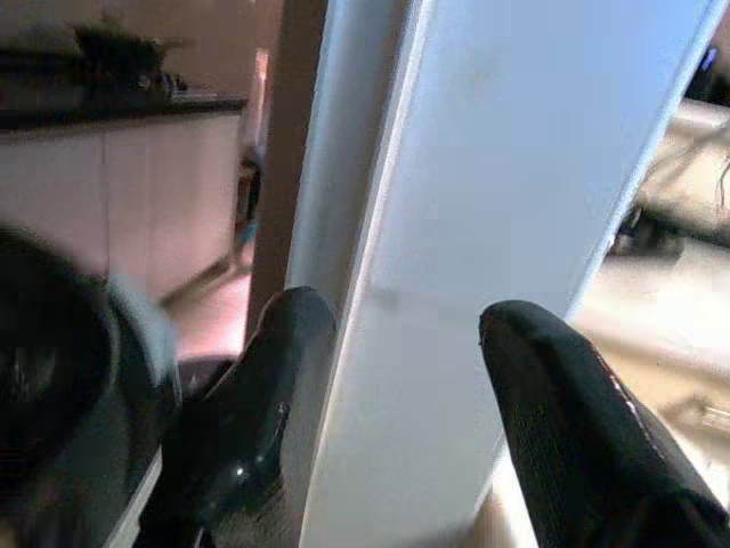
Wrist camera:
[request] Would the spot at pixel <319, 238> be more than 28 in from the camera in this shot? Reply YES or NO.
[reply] NO
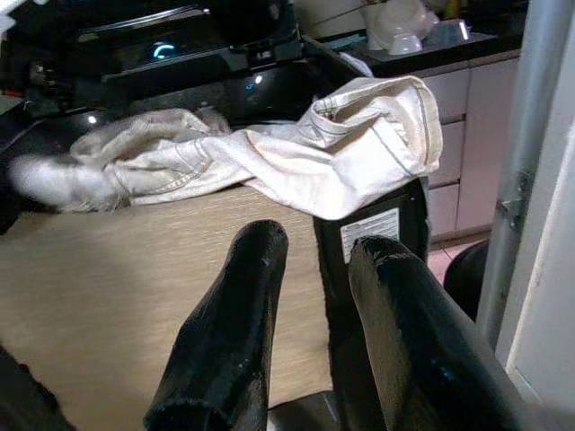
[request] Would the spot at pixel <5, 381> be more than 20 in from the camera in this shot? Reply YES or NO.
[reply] NO
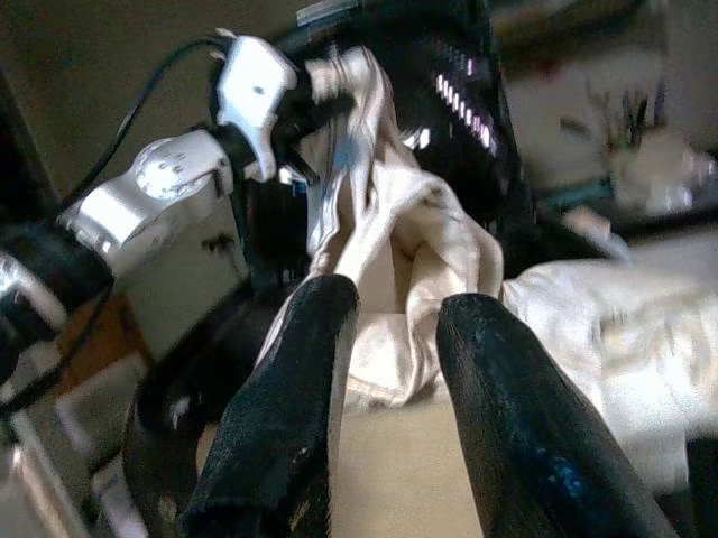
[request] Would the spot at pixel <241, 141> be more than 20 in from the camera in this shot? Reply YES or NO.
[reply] NO
